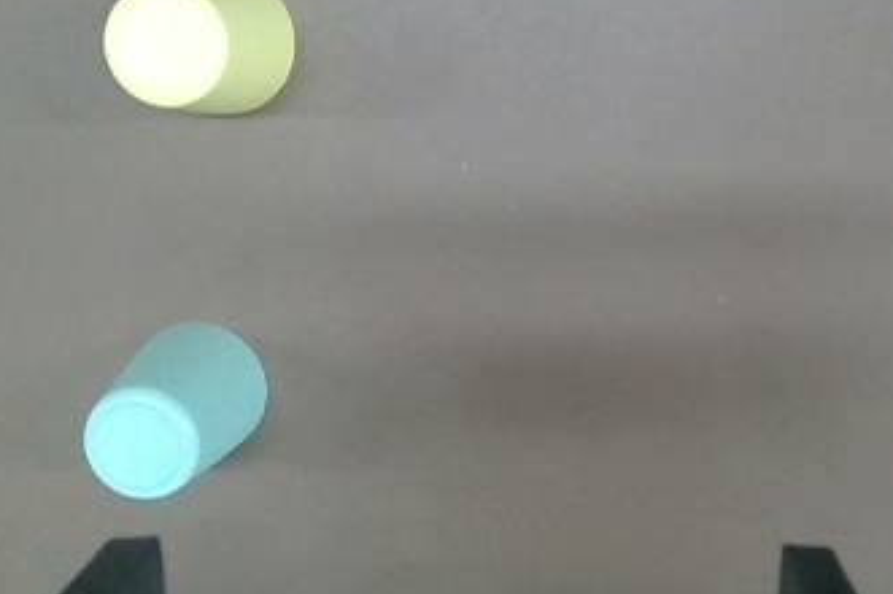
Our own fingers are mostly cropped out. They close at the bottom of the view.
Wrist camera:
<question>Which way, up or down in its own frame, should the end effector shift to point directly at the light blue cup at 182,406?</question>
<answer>down</answer>
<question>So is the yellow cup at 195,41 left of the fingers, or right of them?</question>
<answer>left</answer>
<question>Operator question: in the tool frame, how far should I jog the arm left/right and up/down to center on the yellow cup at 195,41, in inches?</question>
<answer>left: 5.7 inches and up: 3.5 inches</answer>
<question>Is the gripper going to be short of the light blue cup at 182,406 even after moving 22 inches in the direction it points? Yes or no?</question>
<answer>no</answer>
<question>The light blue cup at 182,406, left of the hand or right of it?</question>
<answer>left</answer>
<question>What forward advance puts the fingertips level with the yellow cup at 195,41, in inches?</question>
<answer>12.4 inches</answer>
